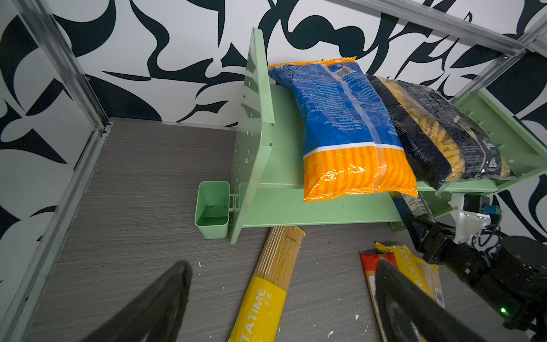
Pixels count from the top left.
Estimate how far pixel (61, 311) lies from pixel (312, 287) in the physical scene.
46.0 centimeters
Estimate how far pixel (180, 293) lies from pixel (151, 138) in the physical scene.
55.9 centimeters
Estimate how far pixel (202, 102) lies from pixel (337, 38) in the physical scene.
41.4 centimeters
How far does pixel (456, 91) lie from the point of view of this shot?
72.3 centimeters
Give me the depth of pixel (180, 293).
9.0 centimeters
